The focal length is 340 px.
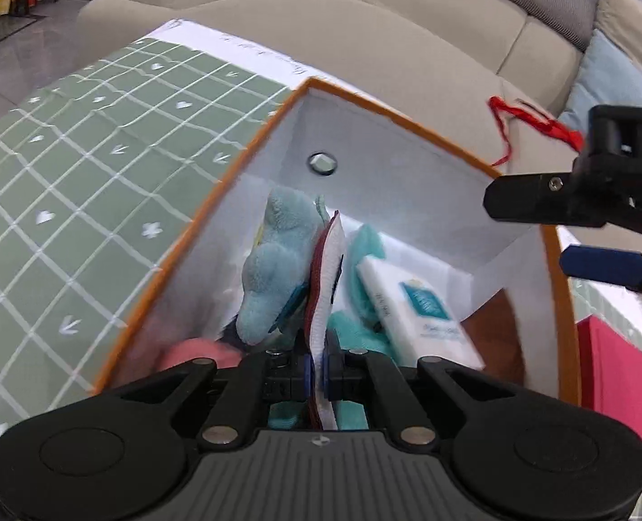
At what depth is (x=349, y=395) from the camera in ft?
0.31

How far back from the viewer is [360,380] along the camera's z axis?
94 millimetres

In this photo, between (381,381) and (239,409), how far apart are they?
3.6 cm

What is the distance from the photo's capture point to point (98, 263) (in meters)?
0.20

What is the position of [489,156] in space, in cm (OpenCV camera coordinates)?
(27.9, -17.2, 49.0)

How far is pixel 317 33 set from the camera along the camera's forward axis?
534mm

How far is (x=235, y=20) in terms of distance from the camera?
0.49m

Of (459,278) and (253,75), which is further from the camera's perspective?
(253,75)

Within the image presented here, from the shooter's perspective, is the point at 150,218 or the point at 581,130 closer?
the point at 150,218

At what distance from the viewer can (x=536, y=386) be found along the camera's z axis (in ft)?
0.55

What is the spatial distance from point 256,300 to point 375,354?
0.04 m

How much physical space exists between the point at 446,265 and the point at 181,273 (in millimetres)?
247

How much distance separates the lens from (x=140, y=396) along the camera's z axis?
0.07 m

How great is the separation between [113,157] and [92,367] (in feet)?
0.61

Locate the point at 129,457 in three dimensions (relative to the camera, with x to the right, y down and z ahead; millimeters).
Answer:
(-35, 36, 46)

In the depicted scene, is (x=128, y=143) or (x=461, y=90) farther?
(x=461, y=90)

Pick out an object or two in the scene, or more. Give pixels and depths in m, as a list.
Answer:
- light blue plush toy (274,272): 0.109 m
- thin red-and-white cloth (325,272): 0.114 m
- orange-rimmed box (210,209): 0.128 m
- red ribbon (531,119): 0.596 m
- white tissue pack (413,308): 0.207 m

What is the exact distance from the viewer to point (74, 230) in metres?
0.21
